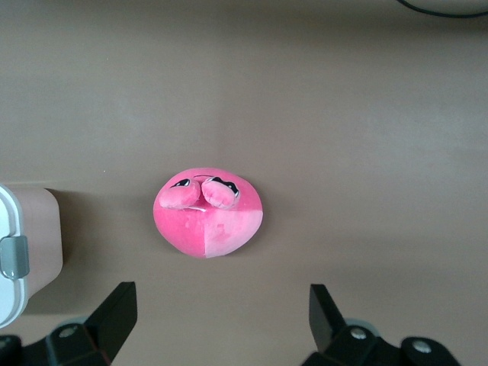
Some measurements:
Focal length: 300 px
axial distance tip to the lid - 0.26 m.
the toy at pixel (207, 210) distance from fingertips - 0.28 m.
left or right the lid - Left.
